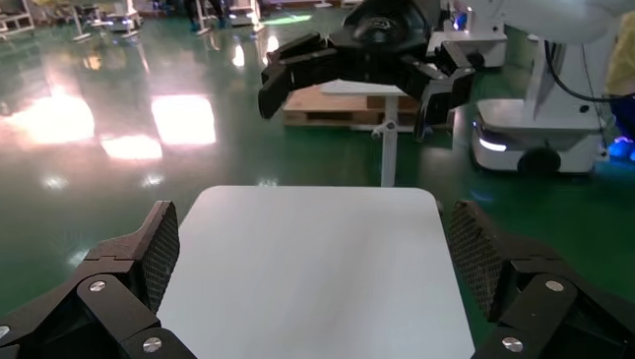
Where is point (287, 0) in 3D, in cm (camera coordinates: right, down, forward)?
(-38.5, -226.3, 544.4)

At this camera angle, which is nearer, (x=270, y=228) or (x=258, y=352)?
(x=258, y=352)

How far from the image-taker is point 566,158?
2107mm

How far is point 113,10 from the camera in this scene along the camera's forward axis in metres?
5.218

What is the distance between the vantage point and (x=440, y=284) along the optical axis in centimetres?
70.2

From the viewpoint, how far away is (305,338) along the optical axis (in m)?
0.599

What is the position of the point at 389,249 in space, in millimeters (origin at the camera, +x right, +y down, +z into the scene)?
(127, 126, 779)

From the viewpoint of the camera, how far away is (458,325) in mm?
633

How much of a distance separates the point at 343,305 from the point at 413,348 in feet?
0.392

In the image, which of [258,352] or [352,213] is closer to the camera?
[258,352]

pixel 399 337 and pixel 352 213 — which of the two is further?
pixel 352 213

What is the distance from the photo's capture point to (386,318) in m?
0.638

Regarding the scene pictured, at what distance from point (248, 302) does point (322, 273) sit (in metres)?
0.134

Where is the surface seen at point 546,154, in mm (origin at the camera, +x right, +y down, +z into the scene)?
(1063, -113, 2095)

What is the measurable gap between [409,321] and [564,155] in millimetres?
1810

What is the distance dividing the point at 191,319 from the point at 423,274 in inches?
15.05

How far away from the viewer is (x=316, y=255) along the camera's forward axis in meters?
0.755

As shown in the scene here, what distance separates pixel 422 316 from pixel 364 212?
27.1 cm

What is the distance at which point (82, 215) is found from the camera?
6.544 feet

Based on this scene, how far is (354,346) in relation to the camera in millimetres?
592

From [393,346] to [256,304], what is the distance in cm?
21.0
